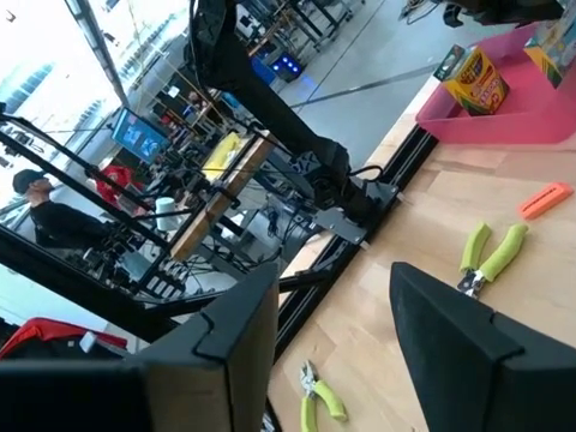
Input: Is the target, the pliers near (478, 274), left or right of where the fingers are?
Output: right
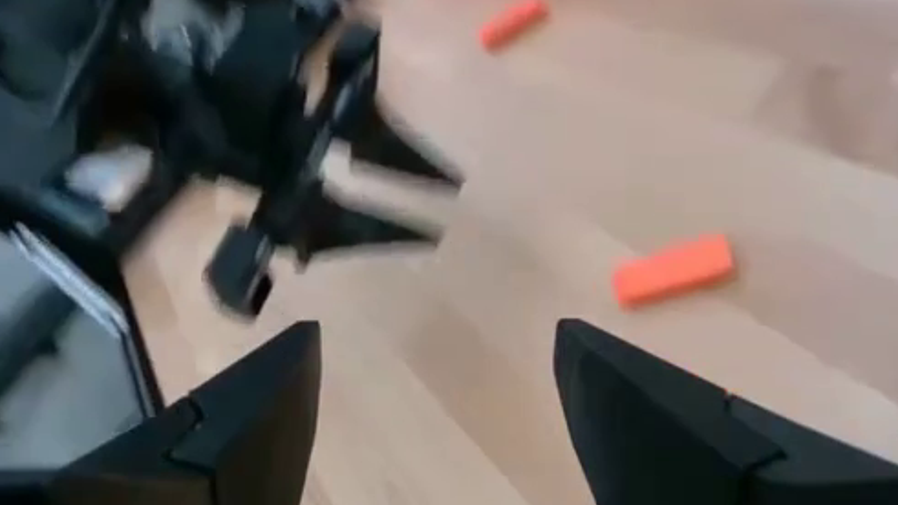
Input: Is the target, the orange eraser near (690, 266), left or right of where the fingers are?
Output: right
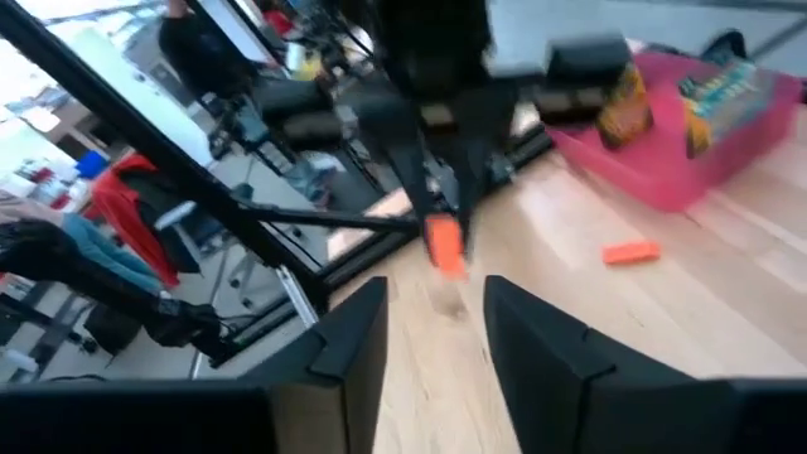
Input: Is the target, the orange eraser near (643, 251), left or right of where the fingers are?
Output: right
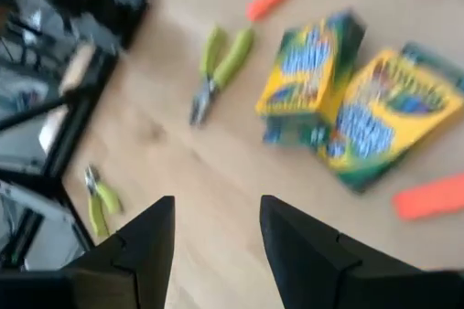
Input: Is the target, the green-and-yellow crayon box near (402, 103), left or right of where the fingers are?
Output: right
